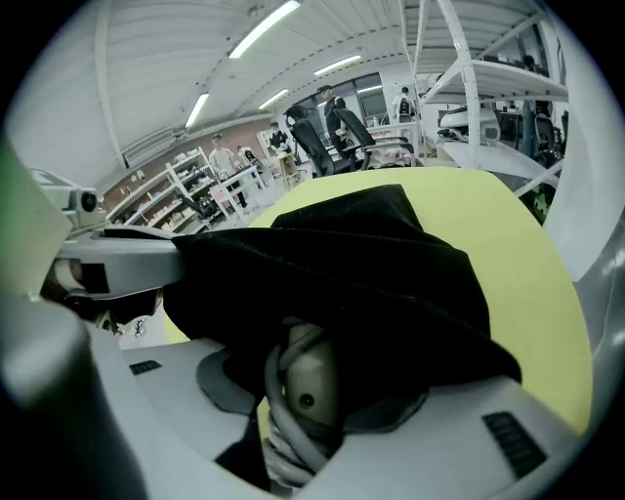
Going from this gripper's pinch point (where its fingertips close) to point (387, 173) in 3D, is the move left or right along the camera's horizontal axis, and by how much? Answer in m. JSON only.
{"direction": "right", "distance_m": 0.208}

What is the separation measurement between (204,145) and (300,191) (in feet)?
16.217

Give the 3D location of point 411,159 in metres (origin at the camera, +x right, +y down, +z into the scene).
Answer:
(0.659, -0.625, 0.793)

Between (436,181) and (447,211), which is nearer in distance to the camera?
(447,211)

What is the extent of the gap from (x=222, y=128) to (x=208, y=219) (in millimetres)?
2937

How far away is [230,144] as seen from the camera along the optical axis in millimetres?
3645

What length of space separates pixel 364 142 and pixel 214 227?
365.1cm

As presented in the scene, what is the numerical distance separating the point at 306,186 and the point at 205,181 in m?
4.292

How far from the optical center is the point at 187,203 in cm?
259.3

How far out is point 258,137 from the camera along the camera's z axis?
14.024 ft

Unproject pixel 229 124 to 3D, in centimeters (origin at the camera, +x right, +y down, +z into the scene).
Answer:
(-262.5, -396.9, 336.0)

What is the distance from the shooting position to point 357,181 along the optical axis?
37.3cm

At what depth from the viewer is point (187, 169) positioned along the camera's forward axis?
2788 mm

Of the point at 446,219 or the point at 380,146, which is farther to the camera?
the point at 380,146

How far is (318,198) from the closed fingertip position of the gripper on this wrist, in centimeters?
33.3

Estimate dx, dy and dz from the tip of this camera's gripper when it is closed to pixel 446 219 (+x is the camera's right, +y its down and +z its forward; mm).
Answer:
(208, -103, 70)

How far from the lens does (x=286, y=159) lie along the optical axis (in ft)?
9.256

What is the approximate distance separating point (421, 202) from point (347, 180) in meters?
0.238

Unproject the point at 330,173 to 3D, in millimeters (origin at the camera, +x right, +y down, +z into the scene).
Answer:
(165, -771, 1338)

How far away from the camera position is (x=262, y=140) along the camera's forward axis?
4369 millimetres

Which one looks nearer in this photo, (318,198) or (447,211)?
(447,211)

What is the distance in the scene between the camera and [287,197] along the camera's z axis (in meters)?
0.467

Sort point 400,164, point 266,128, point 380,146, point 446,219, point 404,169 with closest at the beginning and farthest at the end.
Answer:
point 446,219
point 404,169
point 380,146
point 400,164
point 266,128

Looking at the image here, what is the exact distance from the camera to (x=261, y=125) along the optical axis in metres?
4.260

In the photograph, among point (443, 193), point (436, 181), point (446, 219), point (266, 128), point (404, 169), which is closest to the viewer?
point (446, 219)

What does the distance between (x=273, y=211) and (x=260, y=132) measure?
235.11 inches
